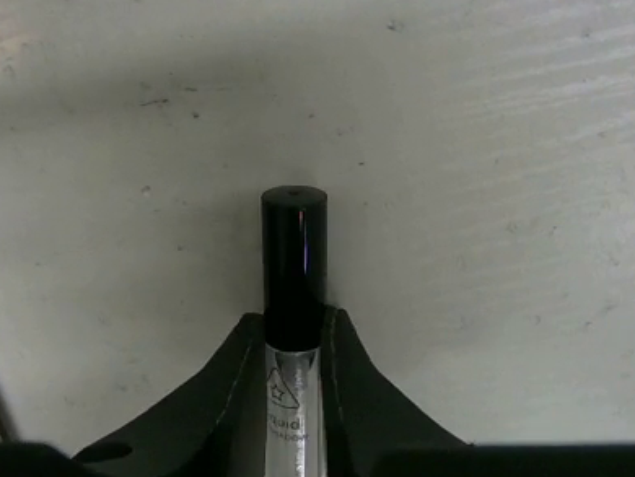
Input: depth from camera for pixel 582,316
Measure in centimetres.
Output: Roughly 14.3cm from the viewpoint.
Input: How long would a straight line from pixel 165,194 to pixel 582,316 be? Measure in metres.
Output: approx 0.097m
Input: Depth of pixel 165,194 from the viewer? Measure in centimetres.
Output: About 14.4cm from the camera.
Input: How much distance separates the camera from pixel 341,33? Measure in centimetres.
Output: Somewhere near 12.7cm.
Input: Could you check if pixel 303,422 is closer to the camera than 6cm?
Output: no
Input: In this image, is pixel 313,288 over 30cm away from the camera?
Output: no
